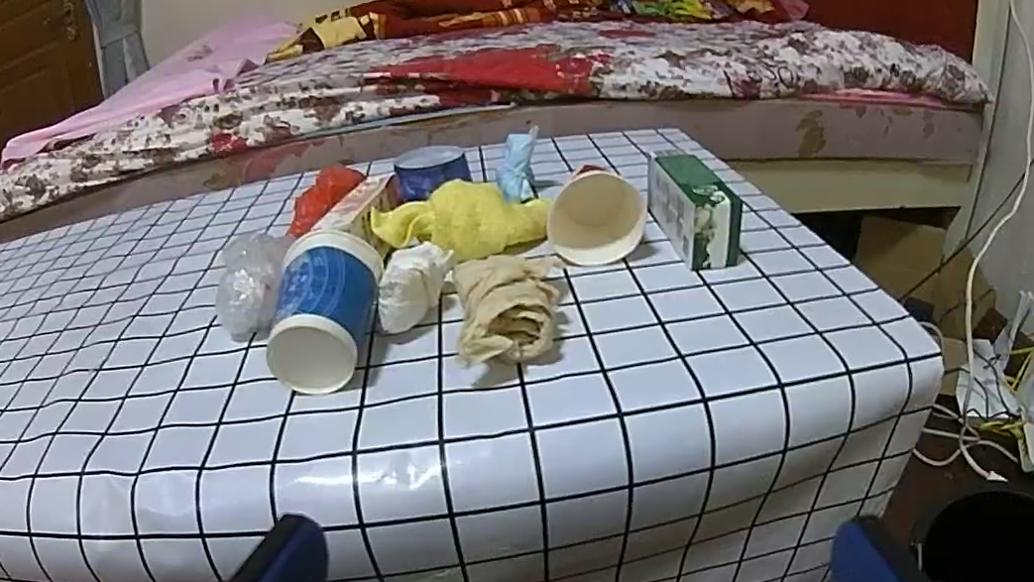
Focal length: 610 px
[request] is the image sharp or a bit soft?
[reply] A bit soft
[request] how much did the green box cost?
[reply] Can't tell from a photo
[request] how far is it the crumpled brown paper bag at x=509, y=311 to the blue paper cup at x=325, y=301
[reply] Somewhere around 10.4 centimeters.
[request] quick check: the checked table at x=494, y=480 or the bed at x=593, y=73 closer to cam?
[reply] That's the checked table.
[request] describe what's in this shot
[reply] Paper cups, small cartons, crumpled bags and a yellow cloth-like item sit on a table with a white grid-patterned cover, with a bed behind it.
